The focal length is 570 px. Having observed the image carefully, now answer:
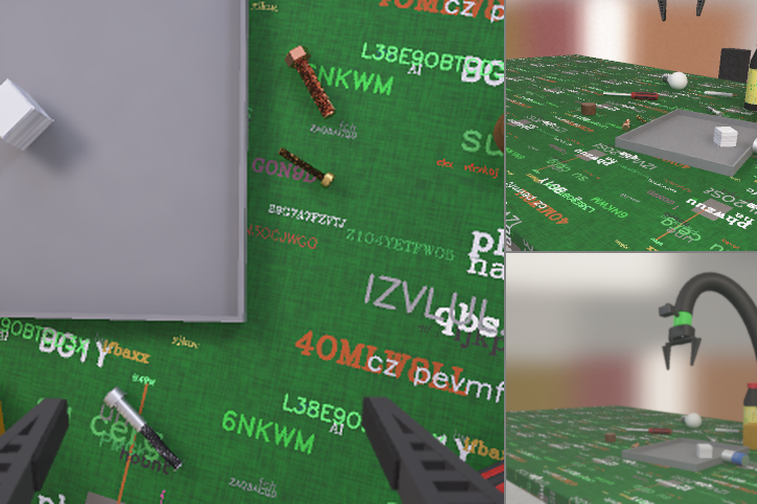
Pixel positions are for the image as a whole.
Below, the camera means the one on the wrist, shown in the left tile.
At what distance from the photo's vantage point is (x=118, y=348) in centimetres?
33.1

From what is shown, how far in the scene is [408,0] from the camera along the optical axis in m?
0.331

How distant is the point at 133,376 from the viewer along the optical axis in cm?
32.9

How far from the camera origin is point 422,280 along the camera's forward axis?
31.8 centimetres

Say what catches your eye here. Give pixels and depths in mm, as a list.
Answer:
- bolt (139, 424): 316 mm
- cube (14, 115): 318 mm
- tray (113, 139): 339 mm

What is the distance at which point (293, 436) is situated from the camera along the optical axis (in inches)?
12.50

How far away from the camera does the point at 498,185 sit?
318 mm

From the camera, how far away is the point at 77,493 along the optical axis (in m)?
0.327
